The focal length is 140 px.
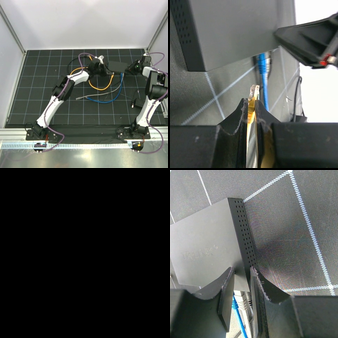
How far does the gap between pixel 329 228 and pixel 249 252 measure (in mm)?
79

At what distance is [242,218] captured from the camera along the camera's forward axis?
0.146 metres

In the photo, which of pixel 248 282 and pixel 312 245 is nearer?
pixel 312 245

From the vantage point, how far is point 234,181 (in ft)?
0.491

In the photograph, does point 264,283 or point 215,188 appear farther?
point 215,188

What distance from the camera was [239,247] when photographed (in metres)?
0.141

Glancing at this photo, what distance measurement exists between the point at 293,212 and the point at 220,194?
0.092 metres

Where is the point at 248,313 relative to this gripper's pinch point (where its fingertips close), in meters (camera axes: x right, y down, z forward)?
(0.005, 0.062, 0.034)

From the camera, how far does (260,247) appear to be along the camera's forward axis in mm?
154

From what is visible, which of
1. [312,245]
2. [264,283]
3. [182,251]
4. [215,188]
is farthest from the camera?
[182,251]

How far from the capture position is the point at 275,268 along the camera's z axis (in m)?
0.152

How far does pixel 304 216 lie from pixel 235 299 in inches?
4.98

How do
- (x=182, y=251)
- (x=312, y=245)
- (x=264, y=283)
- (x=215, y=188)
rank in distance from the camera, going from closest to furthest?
(x=264, y=283)
(x=312, y=245)
(x=215, y=188)
(x=182, y=251)

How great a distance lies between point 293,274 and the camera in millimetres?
143

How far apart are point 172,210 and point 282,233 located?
0.669ft

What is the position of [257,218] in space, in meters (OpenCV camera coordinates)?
(0.004, -0.038, 0.147)

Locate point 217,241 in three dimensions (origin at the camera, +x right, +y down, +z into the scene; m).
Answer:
(-0.042, -0.014, 0.155)

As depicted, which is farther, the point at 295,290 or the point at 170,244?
the point at 170,244

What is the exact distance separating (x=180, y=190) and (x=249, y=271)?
171mm

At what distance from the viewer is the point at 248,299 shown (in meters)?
0.173

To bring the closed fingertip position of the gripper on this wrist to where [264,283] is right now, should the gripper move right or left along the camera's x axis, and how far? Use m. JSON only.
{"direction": "right", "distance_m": 0.020}

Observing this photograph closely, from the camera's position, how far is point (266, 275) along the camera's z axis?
0.526 feet

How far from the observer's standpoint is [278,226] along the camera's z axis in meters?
0.137

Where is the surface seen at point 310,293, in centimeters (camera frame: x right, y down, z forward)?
(5.5, 3.9, 13.8)

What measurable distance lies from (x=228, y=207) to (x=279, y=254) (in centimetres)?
7.1

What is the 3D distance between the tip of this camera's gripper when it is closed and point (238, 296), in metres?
0.042

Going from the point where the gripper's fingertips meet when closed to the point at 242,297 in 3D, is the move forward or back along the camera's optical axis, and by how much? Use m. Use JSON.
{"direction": "forward", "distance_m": 0.019}
